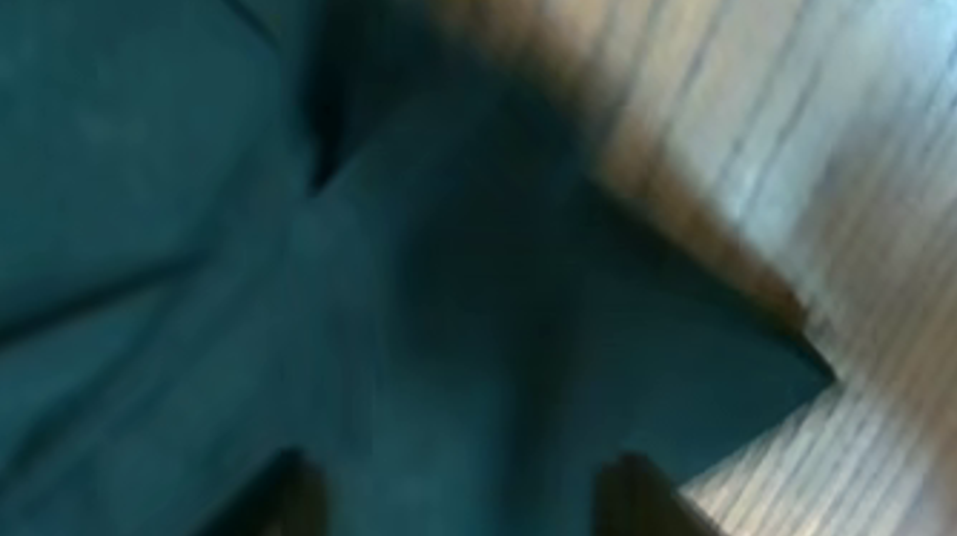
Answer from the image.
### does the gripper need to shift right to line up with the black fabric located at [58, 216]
Nope

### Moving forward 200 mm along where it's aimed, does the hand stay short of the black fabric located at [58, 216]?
Nope

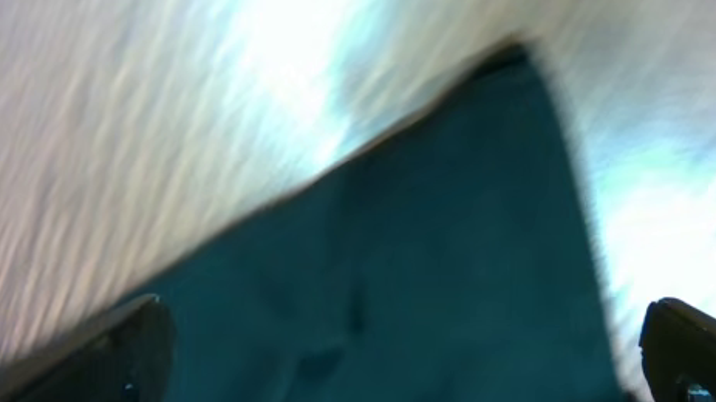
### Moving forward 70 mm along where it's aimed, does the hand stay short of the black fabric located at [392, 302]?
Yep

